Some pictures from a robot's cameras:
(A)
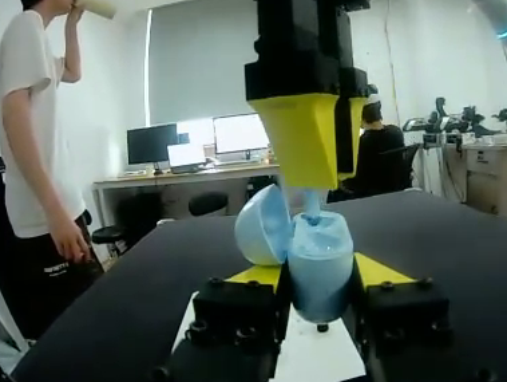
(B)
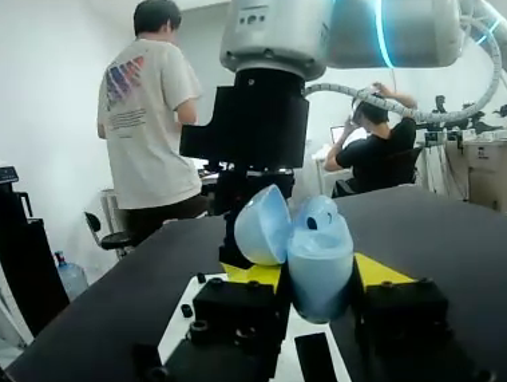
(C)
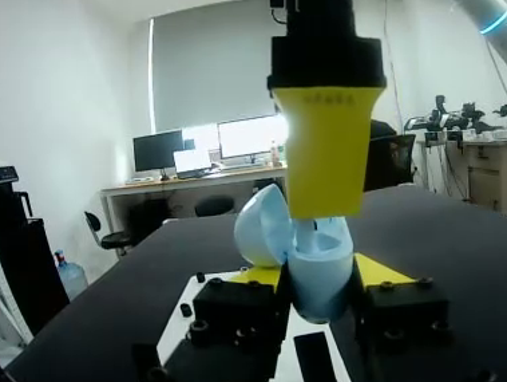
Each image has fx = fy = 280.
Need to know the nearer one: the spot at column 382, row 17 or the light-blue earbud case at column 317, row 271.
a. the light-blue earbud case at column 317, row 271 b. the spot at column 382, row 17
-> a
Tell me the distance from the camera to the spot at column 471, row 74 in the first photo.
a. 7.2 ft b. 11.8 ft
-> a
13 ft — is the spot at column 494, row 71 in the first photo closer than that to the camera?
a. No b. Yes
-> b
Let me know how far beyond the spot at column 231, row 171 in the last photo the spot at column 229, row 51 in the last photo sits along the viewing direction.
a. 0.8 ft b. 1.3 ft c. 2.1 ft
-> b
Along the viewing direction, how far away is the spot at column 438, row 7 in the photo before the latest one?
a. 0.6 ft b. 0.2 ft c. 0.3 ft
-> a
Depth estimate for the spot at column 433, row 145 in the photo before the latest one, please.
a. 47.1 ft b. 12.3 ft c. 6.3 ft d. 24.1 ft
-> c
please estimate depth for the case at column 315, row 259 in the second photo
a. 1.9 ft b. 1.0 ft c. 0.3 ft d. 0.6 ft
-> c
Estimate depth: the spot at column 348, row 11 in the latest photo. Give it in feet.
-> 0.2 ft.
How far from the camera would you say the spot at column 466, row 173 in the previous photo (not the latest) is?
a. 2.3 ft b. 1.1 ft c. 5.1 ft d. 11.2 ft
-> c
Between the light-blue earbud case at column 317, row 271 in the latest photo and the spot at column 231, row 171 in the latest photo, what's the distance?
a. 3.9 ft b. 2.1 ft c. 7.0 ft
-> c
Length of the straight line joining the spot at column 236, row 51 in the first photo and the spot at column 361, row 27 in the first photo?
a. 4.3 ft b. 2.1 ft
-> a
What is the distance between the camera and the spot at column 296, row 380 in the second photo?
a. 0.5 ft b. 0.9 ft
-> a
